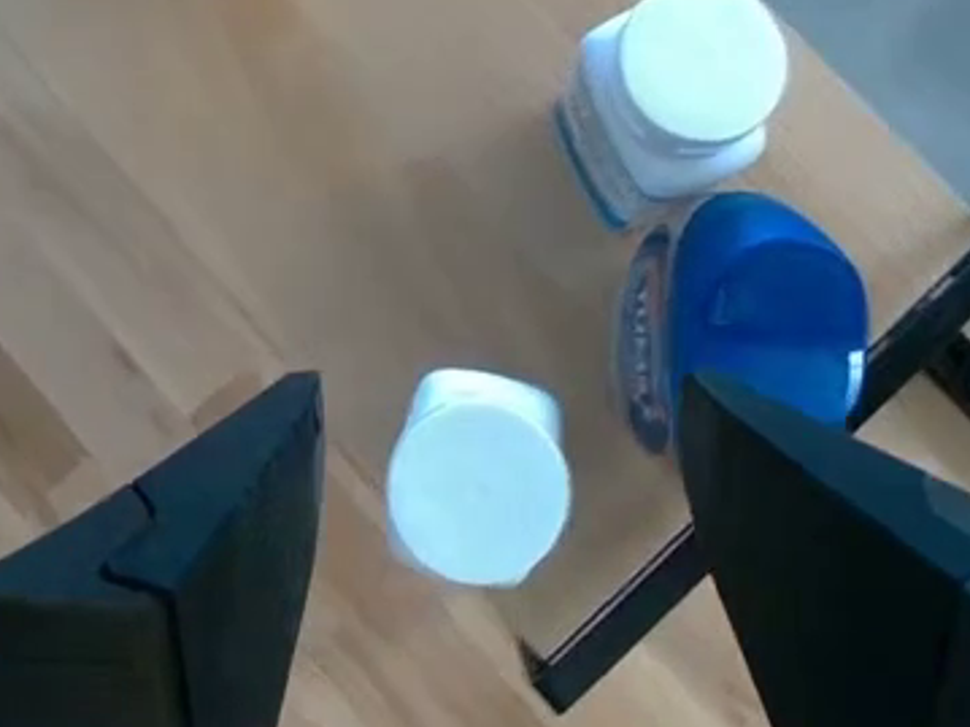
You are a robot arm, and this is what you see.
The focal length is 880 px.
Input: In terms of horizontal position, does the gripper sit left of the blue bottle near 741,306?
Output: yes
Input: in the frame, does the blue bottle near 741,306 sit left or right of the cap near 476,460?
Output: right
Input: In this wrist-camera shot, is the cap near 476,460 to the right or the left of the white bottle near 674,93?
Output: left
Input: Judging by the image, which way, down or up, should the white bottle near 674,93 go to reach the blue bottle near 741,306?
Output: down
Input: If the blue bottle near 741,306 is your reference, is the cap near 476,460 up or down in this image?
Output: down
